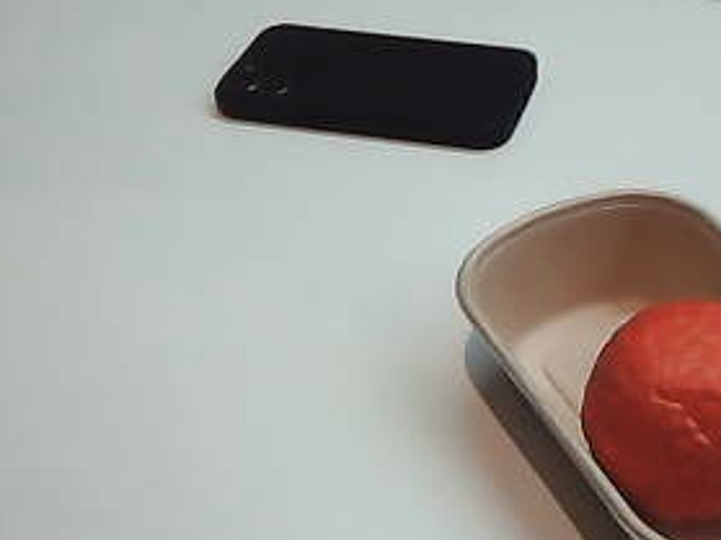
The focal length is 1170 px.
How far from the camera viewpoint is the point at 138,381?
50.4 cm

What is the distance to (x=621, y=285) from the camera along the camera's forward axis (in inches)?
19.27

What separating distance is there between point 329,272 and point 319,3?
0.820 feet

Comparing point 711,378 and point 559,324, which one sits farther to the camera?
point 559,324

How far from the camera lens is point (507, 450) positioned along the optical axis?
17.65 inches

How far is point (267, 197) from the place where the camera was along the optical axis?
1.927 ft

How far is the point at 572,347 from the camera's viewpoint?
479mm

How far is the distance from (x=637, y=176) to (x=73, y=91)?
0.320 meters

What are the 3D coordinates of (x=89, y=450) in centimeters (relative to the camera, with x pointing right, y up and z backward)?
(-10.5, -7.1, -47.8)

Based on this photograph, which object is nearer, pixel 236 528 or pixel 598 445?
pixel 598 445

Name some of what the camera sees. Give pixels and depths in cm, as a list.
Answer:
- orange [693,406]: 36.7 cm
- black phone [378,83]: 63.1 cm
- paper lunchbox [520,264]: 47.3 cm

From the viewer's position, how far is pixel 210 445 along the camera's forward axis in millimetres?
470

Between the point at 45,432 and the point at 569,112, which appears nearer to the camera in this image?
the point at 45,432

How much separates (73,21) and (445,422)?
1.337ft

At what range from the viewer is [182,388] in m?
0.496

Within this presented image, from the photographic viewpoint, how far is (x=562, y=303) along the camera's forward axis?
0.487 m

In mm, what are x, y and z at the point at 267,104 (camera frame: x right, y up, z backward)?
(-48, 87, -633)

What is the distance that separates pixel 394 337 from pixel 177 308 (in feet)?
0.329
